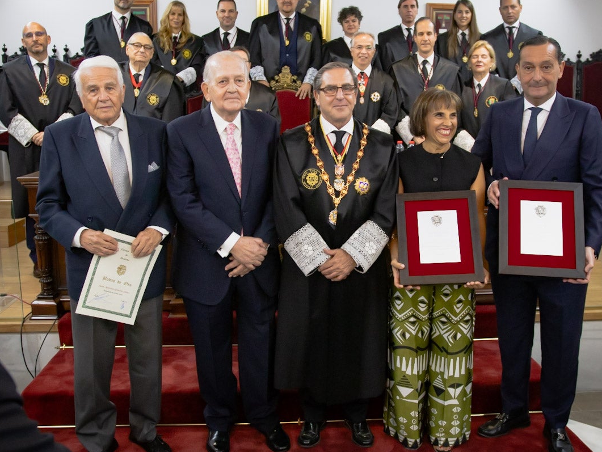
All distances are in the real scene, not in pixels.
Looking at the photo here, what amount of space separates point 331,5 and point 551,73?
16.3 feet

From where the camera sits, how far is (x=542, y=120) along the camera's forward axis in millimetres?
2361

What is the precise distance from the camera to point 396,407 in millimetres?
2449

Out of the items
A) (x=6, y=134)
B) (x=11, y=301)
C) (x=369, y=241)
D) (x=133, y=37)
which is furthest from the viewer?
(x=6, y=134)

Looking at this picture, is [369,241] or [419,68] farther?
[419,68]

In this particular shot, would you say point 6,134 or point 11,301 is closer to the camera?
point 11,301

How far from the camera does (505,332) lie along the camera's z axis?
8.25 ft

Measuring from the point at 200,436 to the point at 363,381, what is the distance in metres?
0.82

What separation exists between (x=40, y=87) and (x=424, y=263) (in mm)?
3528

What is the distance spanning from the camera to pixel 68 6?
677 centimetres

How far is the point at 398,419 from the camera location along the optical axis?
8.11 feet

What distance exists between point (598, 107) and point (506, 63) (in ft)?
6.64

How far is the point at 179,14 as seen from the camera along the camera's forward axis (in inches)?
214

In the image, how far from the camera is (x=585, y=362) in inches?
146

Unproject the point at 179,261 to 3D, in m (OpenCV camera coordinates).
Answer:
(-0.49, 0.14, 2.36)

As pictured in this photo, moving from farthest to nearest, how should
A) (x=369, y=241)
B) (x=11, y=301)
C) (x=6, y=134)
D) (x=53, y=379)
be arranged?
(x=6, y=134), (x=11, y=301), (x=53, y=379), (x=369, y=241)

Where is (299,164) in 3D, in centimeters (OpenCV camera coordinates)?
(-1, -24, 227)

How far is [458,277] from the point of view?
2.19 metres

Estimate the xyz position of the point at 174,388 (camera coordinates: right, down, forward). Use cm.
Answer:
(-60, 77, 276)

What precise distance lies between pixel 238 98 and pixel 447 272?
1037 mm

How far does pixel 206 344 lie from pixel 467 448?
48.0 inches

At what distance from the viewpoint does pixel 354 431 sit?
8.33ft

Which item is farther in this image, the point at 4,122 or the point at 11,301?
the point at 4,122
